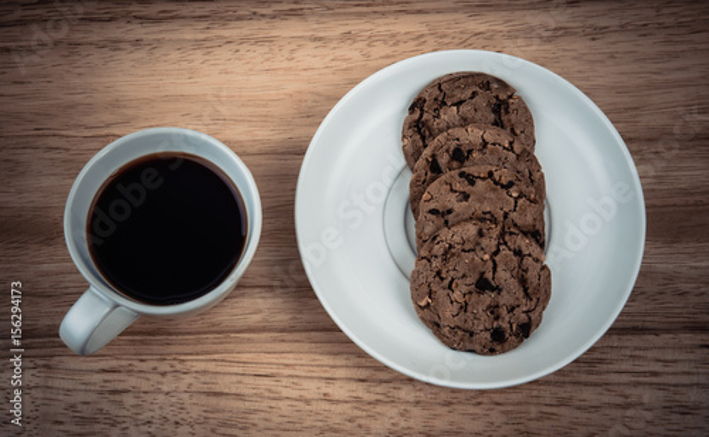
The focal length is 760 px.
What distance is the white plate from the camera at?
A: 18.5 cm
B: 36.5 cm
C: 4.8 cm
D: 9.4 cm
B
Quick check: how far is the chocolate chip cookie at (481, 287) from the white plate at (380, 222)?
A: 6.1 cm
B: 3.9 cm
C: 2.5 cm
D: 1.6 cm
A
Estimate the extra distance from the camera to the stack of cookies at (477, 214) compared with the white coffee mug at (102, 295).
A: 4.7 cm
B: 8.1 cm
A
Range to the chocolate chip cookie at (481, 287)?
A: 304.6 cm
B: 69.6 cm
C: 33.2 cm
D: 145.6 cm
C
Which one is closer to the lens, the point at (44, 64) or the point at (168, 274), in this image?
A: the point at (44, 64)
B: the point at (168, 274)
B
